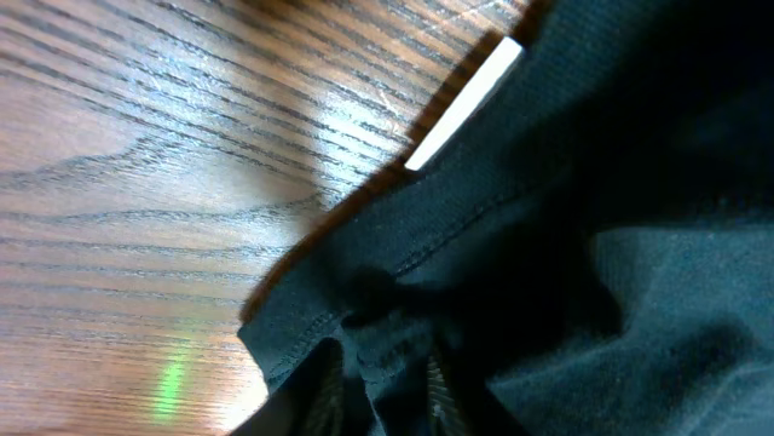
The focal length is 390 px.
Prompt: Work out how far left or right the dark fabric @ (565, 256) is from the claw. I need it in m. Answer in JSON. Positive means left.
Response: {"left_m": -0.039}

